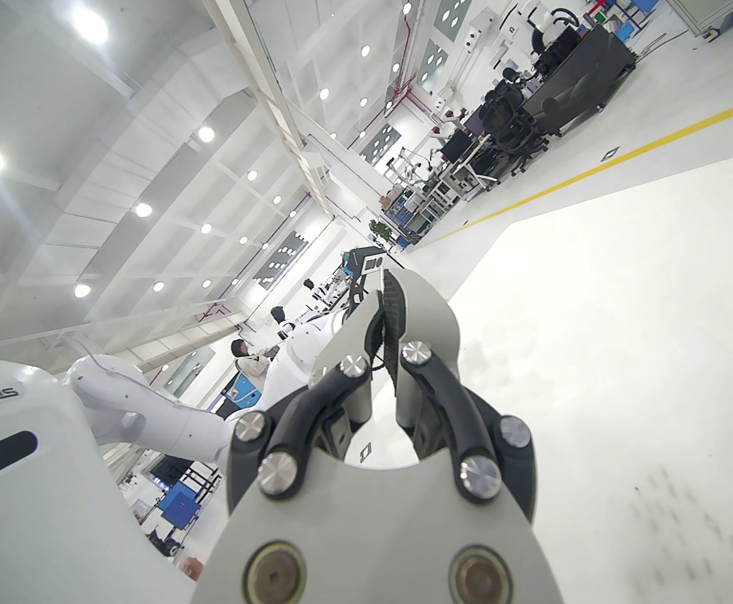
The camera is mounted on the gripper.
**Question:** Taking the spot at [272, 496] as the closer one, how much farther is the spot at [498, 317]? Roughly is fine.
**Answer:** Around 41 centimetres, I think.

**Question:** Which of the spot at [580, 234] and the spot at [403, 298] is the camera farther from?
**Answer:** I'd go with the spot at [580, 234].

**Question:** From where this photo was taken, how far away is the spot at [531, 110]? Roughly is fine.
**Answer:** It's roughly 334 centimetres from the lens.

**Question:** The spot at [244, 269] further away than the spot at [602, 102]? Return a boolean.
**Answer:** True

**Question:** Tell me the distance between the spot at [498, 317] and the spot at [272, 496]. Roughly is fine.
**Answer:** roughly 47 centimetres

